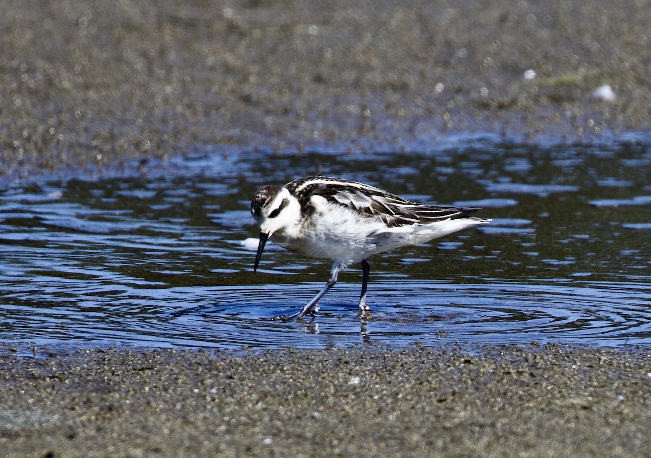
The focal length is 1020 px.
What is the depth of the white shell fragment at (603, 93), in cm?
1588.3
